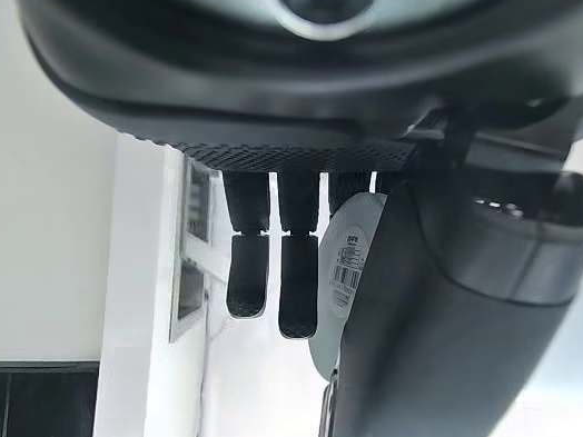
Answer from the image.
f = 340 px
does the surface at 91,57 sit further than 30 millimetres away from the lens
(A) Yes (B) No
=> A
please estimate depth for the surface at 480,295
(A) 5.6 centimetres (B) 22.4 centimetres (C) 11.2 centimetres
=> A
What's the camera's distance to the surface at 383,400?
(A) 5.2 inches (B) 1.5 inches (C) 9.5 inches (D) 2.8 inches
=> D
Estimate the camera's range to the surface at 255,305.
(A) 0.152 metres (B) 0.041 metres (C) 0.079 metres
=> A
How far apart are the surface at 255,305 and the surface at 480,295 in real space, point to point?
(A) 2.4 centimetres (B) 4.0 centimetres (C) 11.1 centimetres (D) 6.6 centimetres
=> C
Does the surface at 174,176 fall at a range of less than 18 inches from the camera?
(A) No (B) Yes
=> B
